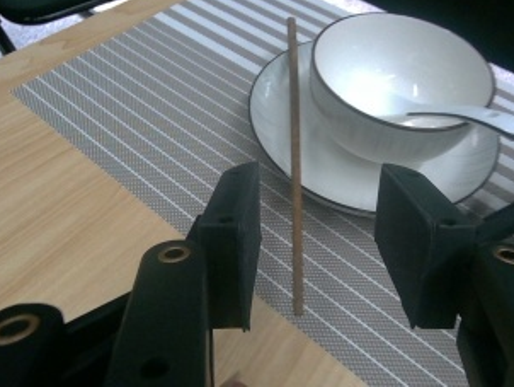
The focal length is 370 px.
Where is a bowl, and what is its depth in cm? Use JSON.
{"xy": [392, 63], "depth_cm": 26.9}
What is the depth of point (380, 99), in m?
0.267
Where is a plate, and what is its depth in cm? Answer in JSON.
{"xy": [339, 176], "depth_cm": 25.6}
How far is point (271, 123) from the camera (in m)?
0.275
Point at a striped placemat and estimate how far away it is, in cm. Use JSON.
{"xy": [143, 101], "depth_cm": 30.1}
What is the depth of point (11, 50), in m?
0.731
